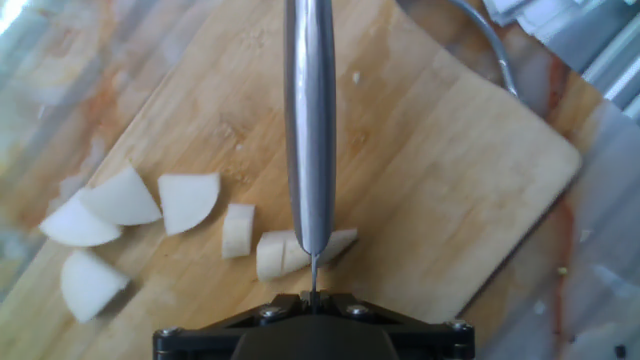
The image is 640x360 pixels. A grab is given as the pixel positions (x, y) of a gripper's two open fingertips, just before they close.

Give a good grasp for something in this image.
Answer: [[219, 267], [260, 191]]

